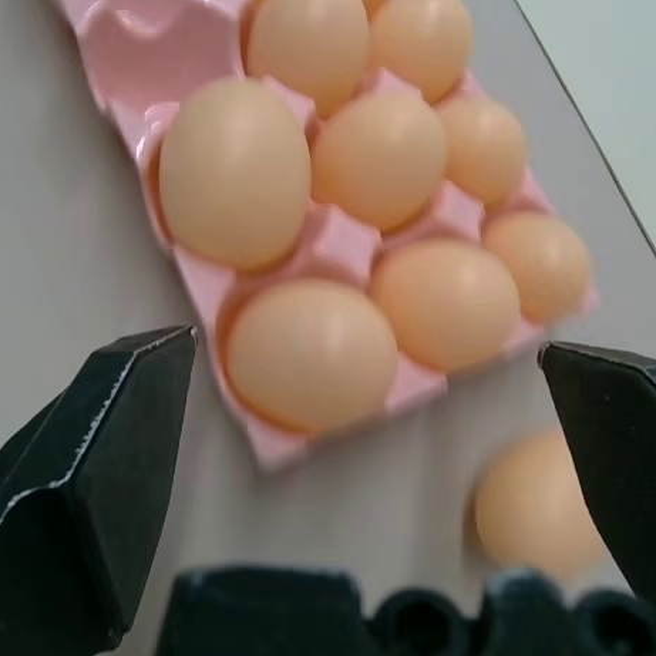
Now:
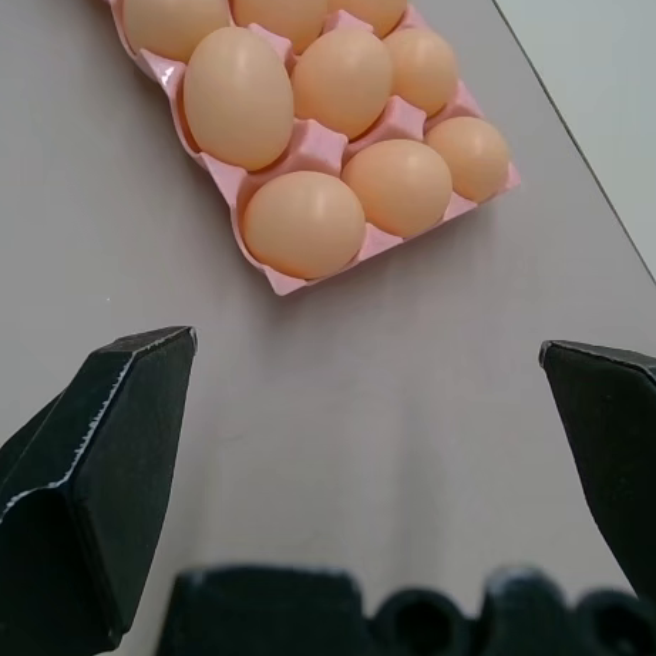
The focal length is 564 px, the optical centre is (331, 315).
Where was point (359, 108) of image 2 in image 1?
[398, 195]
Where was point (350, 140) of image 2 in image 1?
[384, 234]
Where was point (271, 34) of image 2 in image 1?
[289, 92]
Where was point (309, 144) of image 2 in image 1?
[327, 239]
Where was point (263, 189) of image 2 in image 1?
[257, 301]
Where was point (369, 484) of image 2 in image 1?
out of view
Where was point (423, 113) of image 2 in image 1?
[480, 204]
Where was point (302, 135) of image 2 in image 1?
[319, 226]
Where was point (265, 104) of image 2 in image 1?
[270, 184]
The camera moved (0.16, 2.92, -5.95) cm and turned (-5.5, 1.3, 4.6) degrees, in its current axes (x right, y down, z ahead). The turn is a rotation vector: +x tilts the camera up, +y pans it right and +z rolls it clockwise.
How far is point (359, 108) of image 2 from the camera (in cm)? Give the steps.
In image 1: (398, 195)
Lens distortion: small
With the camera's turn undone = (398, 195) rotated by (5.5, -1.3, -4.6) degrees = (374, 133)
Parallax in y = 133 - 108 = 25 px
Pixels from centre = 133 - 315 = -182 px
Depth = (focal length * move down - pixels from centre * move ahead) / parallax = (564 * 2.92 - (-182) * (-5.95)) / 25 = (1646.88 - 1082.9) / 25 = 563.98 / 25 = 22.6 cm
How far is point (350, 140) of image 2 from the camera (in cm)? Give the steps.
In image 1: (384, 234)
Lens distortion: small
With the camera's turn undone = (384, 234) rotated by (5.5, -1.3, -4.6) degrees = (363, 174)
Parallax in y = 174 - 140 = 34 px
Pixels from centre = 174 - 315 = -141 px
Depth = (focal length * move down - pixels from centre * move ahead) / parallax = (564 * 2.92 - (-141) * (-5.95)) / 34 = (1646.88 - 838.95) / 34 = 807.93 / 34 = 23.8 cm
